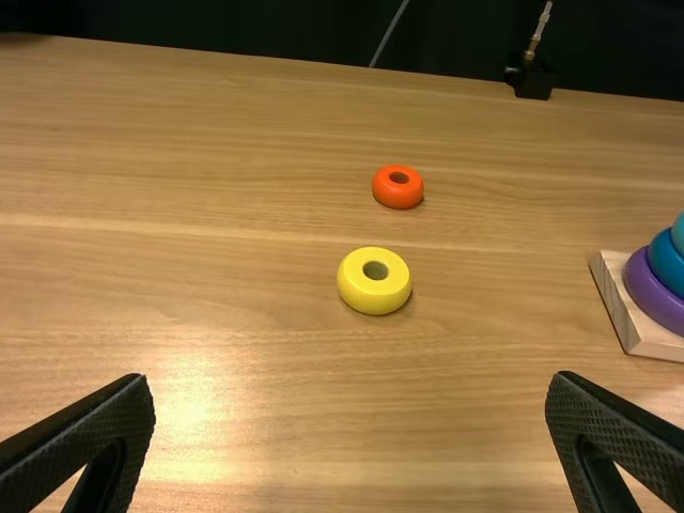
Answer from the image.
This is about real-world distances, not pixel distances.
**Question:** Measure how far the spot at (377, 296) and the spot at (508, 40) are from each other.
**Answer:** About 56.2 cm.

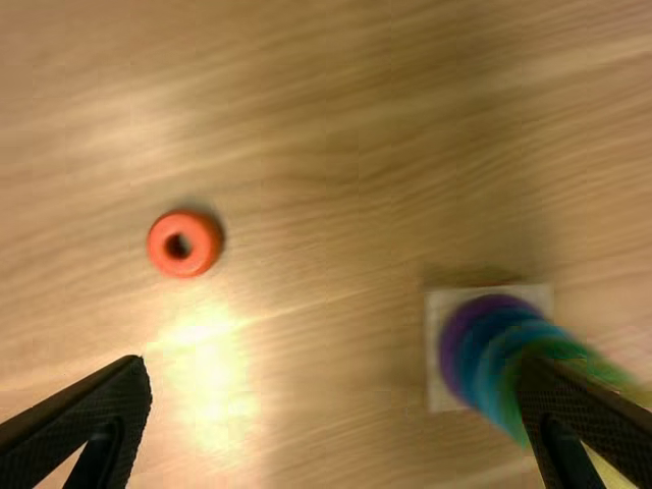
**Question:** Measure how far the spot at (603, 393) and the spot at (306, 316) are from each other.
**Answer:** About 21.3 cm.

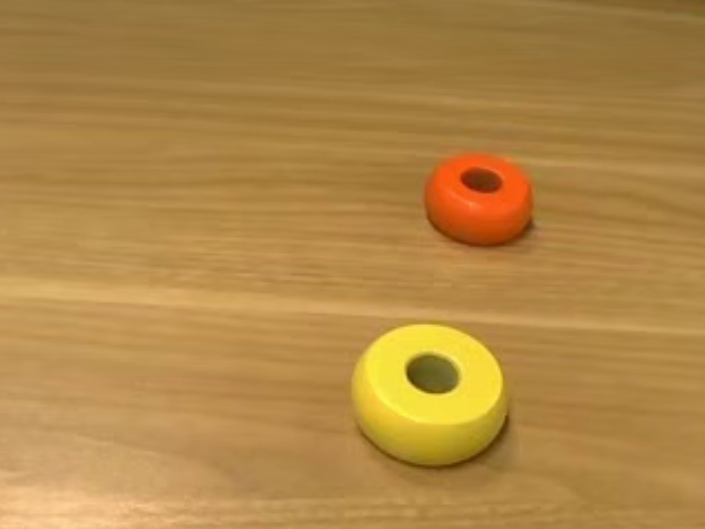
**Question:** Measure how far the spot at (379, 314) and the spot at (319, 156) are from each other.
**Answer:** About 10.2 cm.

